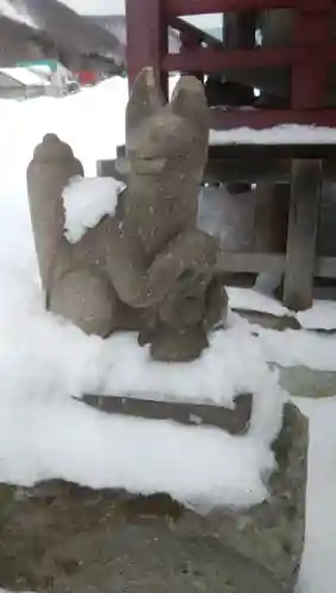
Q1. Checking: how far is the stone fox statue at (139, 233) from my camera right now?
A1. roughly 225.5 centimeters

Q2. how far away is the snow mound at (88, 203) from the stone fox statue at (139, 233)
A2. roughly 16.5 centimeters

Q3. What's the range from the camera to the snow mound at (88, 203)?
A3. roughly 234.5 centimeters

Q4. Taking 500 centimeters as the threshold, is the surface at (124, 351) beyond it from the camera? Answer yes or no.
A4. no

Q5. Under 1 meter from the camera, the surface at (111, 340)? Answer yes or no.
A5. no

